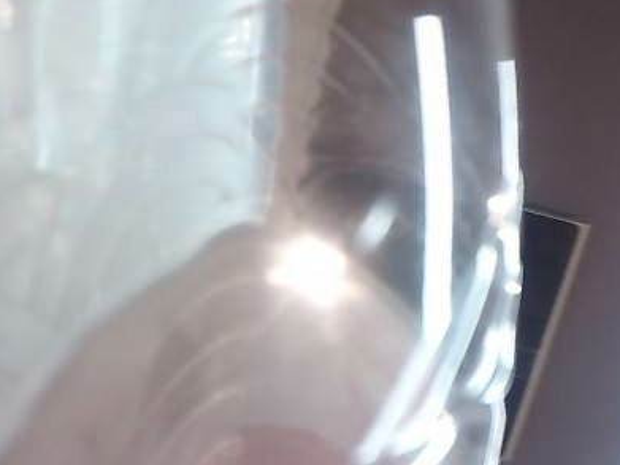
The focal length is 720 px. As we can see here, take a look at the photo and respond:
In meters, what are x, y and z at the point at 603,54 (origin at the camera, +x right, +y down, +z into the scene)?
(0.203, -0.123, 0.503)

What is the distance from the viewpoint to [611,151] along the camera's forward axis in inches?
20.31

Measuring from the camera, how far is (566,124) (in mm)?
519

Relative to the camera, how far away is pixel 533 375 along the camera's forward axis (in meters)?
0.565

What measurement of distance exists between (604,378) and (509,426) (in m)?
0.080

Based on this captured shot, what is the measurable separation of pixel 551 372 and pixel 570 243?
10.1 cm

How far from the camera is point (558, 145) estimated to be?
52.3 centimetres

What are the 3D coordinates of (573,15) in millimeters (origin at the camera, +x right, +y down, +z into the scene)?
(183, -151, 501)

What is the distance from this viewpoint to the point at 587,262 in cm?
53.8

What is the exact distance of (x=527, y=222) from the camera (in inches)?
21.22

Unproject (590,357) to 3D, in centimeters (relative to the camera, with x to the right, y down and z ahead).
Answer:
(20.8, 9.2, 55.3)

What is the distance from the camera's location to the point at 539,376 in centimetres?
56.5

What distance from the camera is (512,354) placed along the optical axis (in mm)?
556

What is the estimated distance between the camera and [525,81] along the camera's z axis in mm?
518
